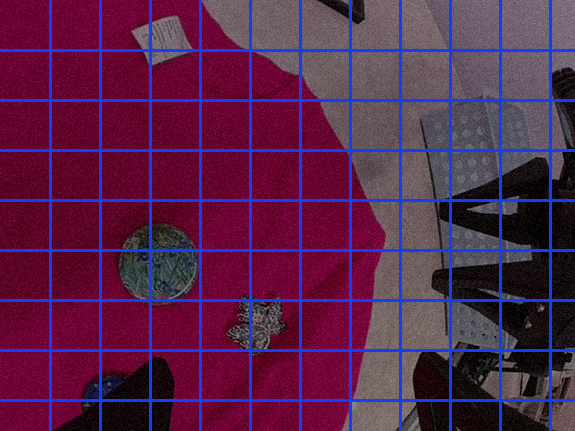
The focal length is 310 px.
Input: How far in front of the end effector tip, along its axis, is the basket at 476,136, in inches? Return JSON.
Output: {"estimate_in": 8.1}
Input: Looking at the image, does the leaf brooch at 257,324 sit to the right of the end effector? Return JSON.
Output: {"estimate": false}
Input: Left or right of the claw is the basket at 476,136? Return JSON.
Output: {"estimate": "right"}
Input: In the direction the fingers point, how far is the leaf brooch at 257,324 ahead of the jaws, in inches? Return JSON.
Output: {"estimate_in": 3.0}
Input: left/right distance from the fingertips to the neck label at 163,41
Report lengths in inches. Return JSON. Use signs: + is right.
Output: {"right_in": -2.9}
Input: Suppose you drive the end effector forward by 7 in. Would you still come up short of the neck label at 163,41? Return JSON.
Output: {"estimate": false}
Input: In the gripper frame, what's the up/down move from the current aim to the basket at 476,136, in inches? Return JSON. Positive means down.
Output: {"down_in": -1.8}
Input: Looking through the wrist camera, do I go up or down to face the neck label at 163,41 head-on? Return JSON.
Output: {"estimate": "up"}
